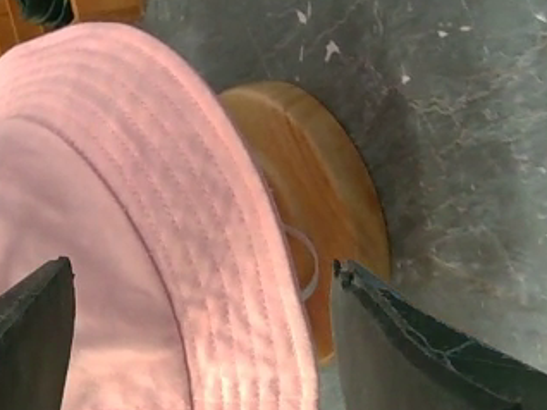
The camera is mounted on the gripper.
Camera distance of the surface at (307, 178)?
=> Around 12.2 inches.
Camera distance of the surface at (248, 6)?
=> Around 13.9 inches.
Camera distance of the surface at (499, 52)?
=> Around 9.3 inches.
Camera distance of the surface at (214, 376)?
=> Around 9.5 inches.
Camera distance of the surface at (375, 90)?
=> Around 11.5 inches.
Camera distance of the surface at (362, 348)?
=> Around 4.8 inches.
